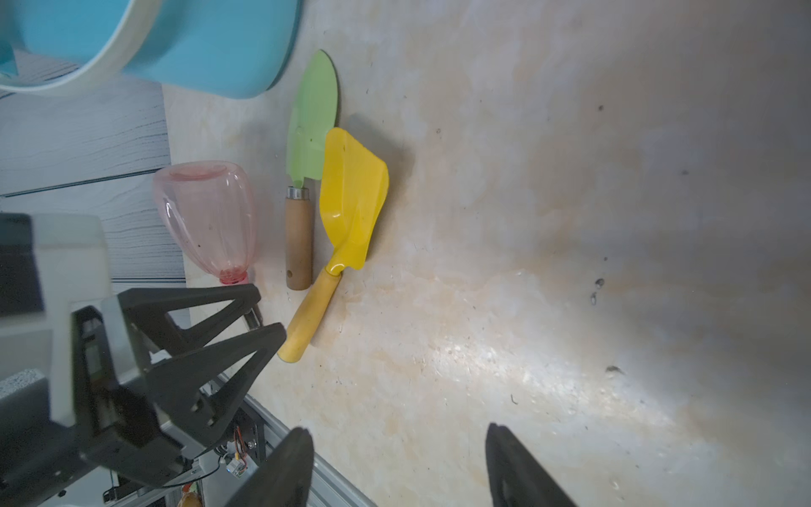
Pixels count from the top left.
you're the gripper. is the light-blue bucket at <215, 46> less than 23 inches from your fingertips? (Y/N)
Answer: Y
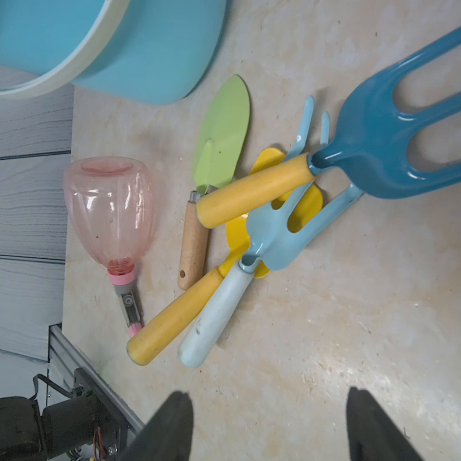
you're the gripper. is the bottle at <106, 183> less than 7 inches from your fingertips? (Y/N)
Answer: N
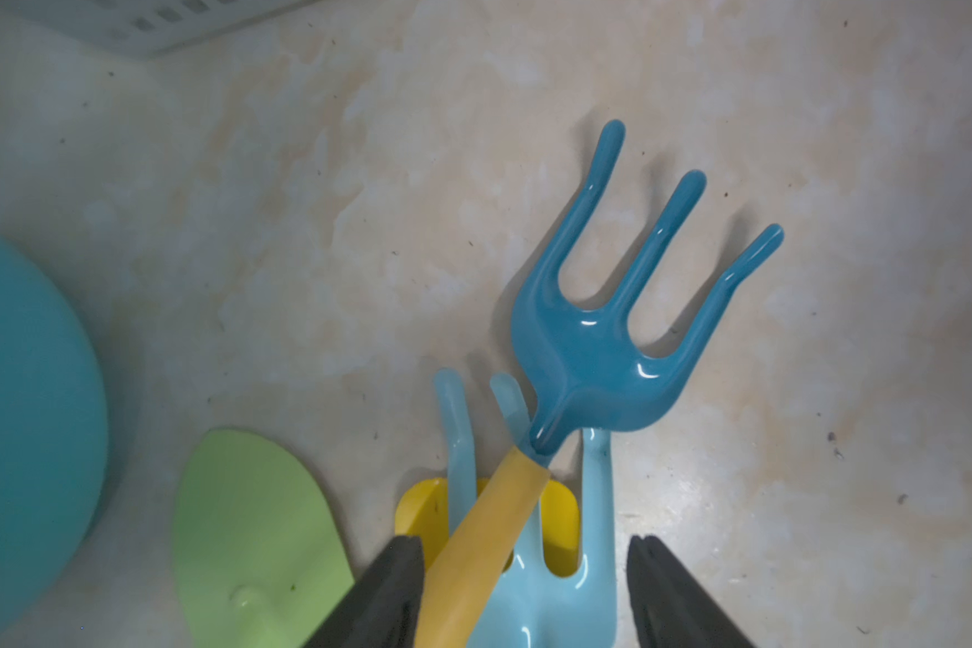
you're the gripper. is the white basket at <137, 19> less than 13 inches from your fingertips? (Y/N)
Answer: Y
